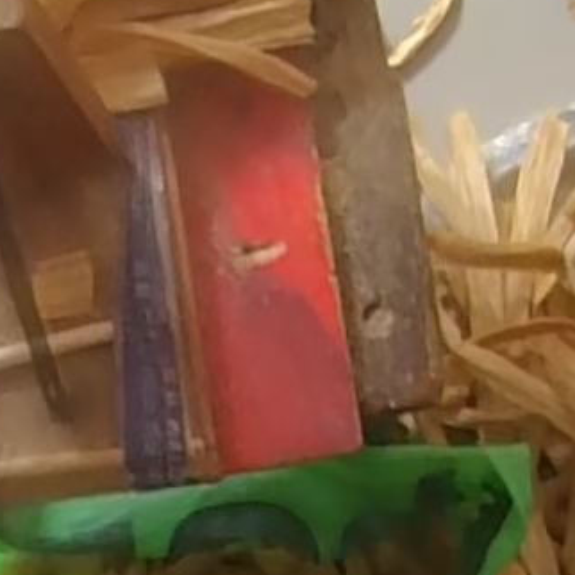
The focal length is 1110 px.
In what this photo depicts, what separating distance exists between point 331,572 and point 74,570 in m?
0.136

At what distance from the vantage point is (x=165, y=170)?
320 mm

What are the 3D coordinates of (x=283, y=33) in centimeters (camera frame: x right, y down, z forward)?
(-0.1, -8.0, 34.2)

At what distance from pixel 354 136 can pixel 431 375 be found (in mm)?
80

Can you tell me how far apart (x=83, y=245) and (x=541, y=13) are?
0.608 m

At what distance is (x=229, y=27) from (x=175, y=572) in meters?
0.357

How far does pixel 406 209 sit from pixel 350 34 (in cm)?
6.3

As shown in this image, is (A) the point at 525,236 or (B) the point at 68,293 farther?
(A) the point at 525,236

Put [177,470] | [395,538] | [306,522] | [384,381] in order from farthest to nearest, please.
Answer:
[395,538] > [306,522] > [384,381] > [177,470]

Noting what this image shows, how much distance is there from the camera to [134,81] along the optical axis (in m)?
0.323

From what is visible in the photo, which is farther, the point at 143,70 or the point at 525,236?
the point at 525,236

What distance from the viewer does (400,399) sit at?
33.4cm

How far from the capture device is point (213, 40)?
1.084 feet

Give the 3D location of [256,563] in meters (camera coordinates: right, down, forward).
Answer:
(-0.017, 0.146, 0.599)

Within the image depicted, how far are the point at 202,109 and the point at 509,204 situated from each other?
368mm

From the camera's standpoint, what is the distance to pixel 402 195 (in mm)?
348

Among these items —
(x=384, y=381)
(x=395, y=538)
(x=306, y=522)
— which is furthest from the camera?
(x=395, y=538)

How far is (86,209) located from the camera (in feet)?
1.044

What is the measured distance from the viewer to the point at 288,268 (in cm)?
33.0

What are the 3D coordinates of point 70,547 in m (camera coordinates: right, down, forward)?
(-0.099, 0.118, 0.516)

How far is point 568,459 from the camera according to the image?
24.08 inches

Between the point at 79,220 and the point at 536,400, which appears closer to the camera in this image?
the point at 79,220

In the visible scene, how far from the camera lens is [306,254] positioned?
1.089 ft
